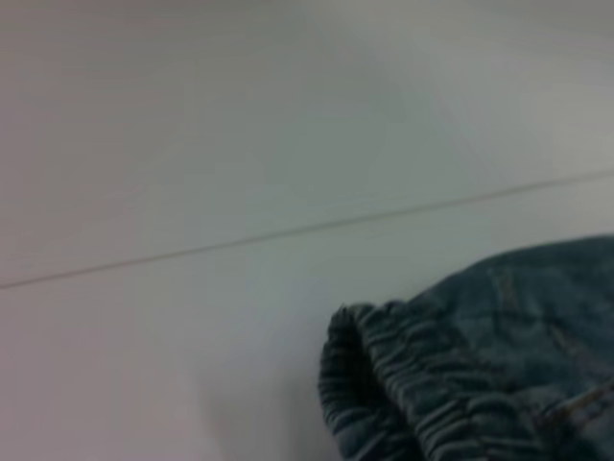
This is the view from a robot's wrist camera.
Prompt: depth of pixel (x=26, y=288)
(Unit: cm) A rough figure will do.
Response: Around 33cm

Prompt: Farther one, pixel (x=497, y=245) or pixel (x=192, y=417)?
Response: Pixel (x=497, y=245)

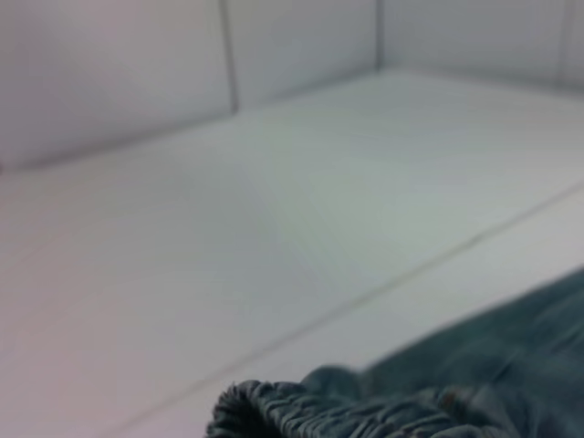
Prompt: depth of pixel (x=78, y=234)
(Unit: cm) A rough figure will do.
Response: Around 61cm

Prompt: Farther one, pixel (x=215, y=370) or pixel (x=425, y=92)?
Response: Pixel (x=425, y=92)

